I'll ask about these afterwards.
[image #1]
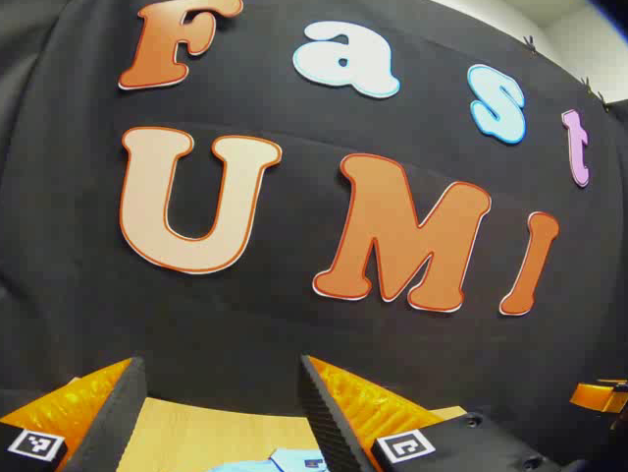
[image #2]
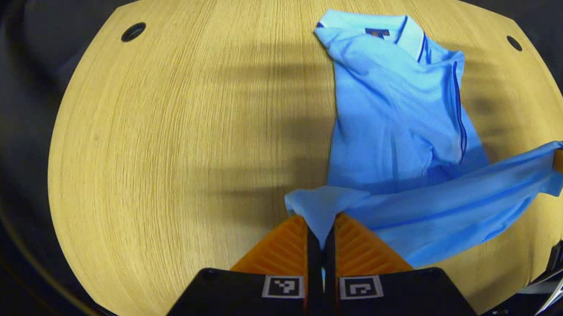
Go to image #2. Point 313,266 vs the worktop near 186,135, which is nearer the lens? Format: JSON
{"result": "point 313,266"}
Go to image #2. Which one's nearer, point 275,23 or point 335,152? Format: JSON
{"result": "point 335,152"}
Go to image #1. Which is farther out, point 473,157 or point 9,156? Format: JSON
{"result": "point 473,157"}
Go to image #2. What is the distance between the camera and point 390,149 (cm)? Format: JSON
{"result_cm": 22.1}
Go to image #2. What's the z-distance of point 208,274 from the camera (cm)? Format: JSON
{"result_cm": 8.0}
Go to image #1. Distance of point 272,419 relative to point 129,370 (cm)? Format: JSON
{"result_cm": 71.1}
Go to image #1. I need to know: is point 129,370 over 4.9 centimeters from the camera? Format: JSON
{"result": true}
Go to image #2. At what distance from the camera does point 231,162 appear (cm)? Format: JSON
{"result_cm": 23.9}
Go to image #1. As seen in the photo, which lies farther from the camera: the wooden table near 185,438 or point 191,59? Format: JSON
{"result": "point 191,59"}
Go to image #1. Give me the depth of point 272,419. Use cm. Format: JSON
{"result_cm": 66.5}
